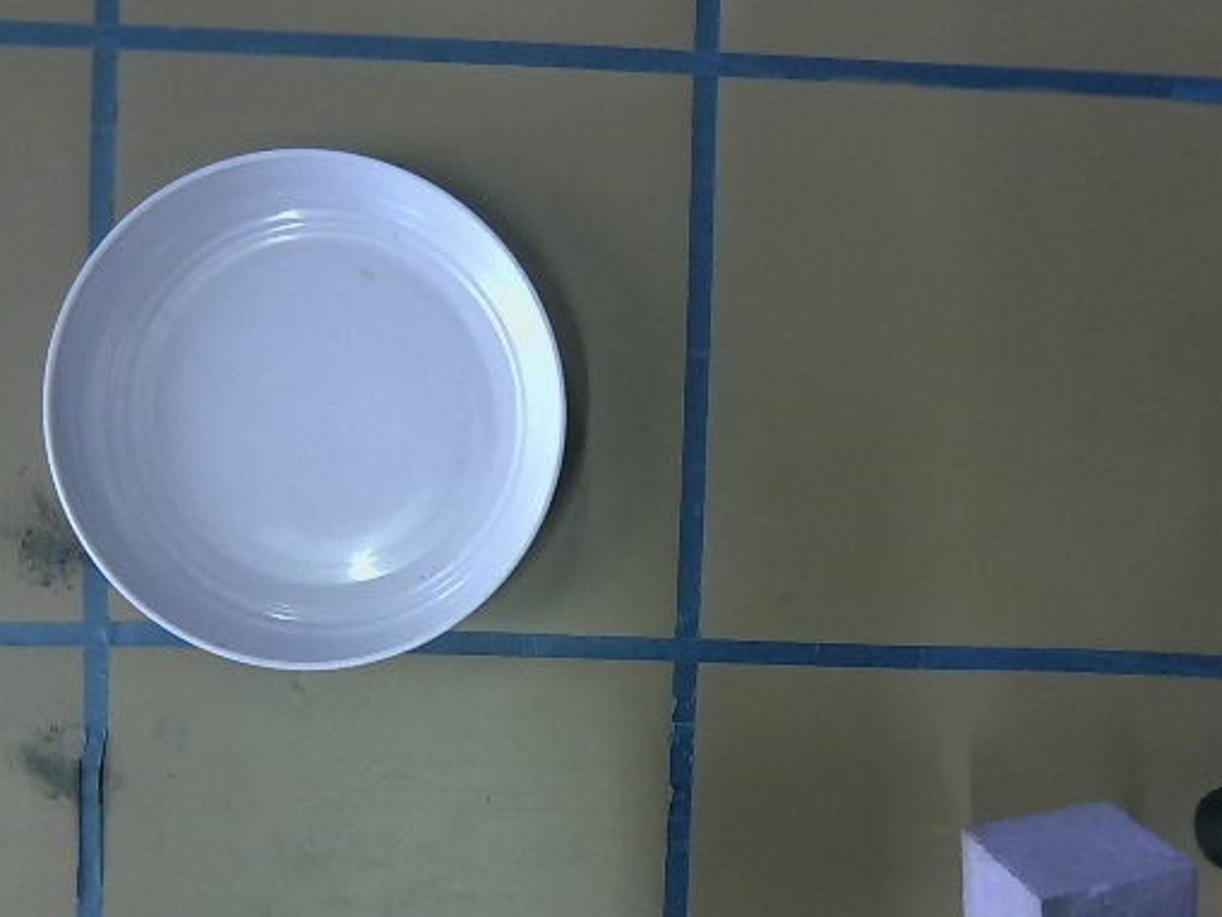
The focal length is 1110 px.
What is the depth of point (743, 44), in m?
0.453
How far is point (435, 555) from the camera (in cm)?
45.1
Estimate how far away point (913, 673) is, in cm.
46.4
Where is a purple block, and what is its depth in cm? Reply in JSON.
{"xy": [1055, 882], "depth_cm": 37.0}
